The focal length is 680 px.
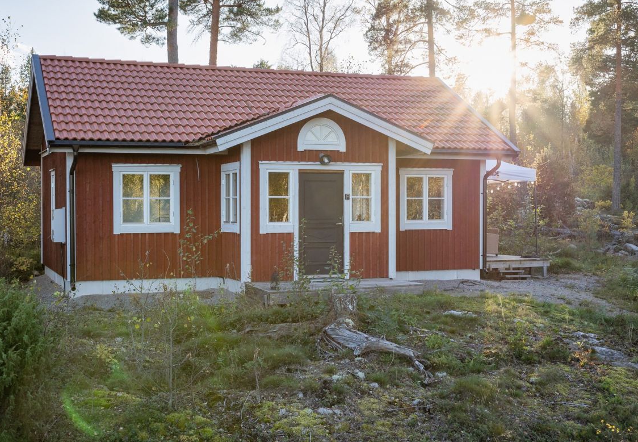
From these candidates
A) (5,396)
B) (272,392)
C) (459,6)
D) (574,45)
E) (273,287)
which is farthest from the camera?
(574,45)

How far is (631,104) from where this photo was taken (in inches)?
1446

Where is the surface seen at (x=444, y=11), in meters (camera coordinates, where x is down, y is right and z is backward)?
(-8.32, 5.00, -27.27)

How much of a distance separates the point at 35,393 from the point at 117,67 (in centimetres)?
1199

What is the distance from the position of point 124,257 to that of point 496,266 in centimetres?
852

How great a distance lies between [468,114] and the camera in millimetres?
16951

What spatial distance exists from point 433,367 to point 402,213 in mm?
7738

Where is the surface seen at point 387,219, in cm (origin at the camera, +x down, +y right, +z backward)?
(-3, 137, -1369)

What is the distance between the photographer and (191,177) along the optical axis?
1371 centimetres

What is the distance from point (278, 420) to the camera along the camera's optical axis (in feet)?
19.2

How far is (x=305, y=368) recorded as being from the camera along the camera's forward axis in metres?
7.22

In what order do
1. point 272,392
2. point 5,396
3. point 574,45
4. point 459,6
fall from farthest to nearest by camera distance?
point 574,45 > point 459,6 > point 272,392 > point 5,396

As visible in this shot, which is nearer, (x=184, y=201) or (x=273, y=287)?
(x=273, y=287)

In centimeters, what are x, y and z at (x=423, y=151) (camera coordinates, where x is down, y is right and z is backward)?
(-137, 207, -1357)

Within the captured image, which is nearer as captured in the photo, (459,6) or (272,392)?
(272,392)

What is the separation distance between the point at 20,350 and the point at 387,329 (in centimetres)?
487

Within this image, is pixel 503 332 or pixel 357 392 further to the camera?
pixel 503 332

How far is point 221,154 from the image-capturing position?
45.3ft

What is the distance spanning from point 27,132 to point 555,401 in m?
14.5

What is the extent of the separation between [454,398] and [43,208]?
45.5 feet

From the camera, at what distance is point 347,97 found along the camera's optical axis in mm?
16229

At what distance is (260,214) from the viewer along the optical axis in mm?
12731

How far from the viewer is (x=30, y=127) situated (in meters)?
16.7
